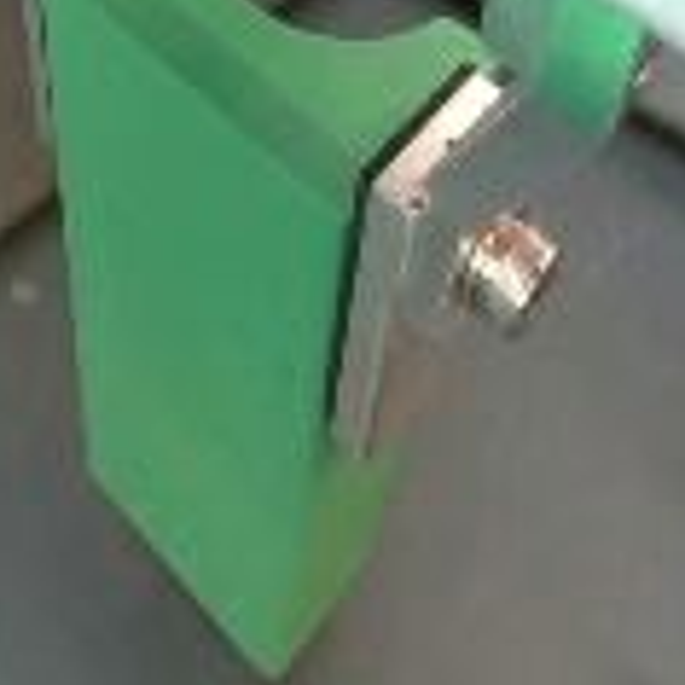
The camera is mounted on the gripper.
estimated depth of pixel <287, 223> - 119 millimeters
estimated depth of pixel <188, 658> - 216 millimeters
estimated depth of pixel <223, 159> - 122 millimeters
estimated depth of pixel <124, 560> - 227 millimeters
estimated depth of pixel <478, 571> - 241 millimeters
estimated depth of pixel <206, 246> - 133 millimeters
